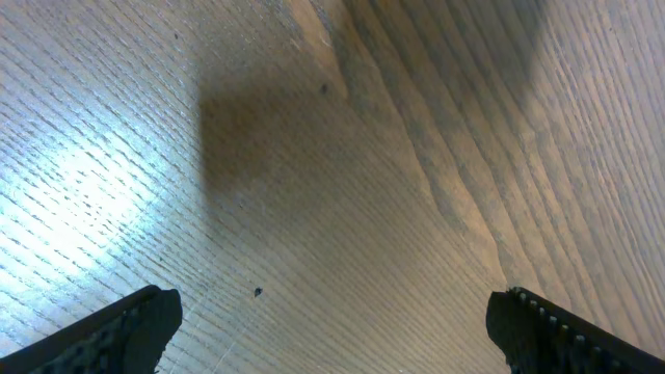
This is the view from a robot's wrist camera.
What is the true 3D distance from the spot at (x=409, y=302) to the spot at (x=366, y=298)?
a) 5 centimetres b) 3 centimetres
b) 3 centimetres
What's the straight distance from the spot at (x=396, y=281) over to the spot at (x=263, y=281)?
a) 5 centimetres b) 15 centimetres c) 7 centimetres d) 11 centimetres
c) 7 centimetres
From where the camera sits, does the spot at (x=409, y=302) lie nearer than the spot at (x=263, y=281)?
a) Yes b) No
b) No
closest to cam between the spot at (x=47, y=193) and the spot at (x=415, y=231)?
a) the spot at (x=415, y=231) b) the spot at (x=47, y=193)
b) the spot at (x=47, y=193)
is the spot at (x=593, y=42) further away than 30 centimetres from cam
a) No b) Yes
a) No
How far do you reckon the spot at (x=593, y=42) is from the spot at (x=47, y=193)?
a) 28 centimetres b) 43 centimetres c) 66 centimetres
a) 28 centimetres
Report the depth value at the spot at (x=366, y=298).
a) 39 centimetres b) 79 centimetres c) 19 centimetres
c) 19 centimetres
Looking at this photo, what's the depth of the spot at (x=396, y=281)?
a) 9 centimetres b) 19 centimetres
b) 19 centimetres
